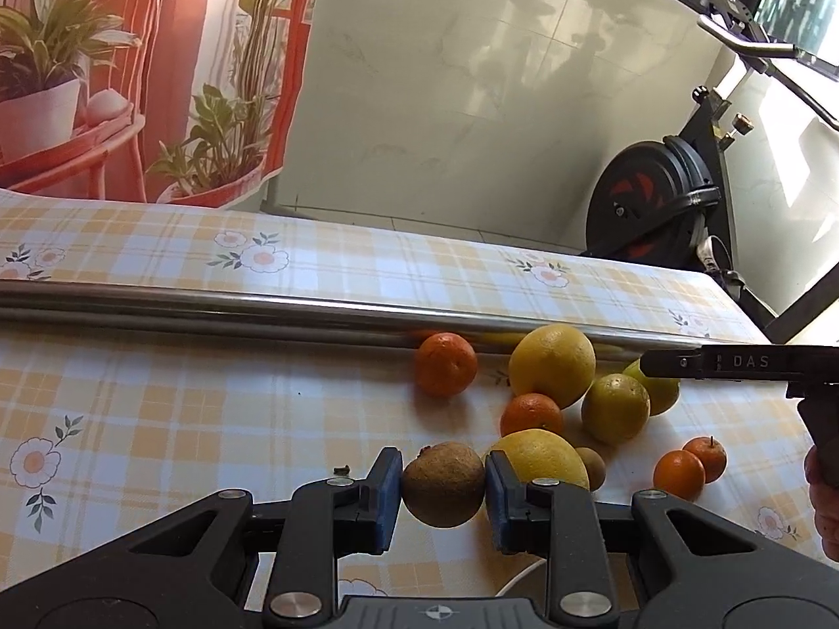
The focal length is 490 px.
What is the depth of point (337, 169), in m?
1.320
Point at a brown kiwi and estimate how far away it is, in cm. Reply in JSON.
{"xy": [443, 492], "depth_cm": 13.2}
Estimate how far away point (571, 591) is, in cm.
6.4
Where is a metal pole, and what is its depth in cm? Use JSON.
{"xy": [187, 304], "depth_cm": 26.7}
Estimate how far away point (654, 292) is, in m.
0.525
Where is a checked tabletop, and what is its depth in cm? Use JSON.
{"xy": [121, 400], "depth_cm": 23.0}
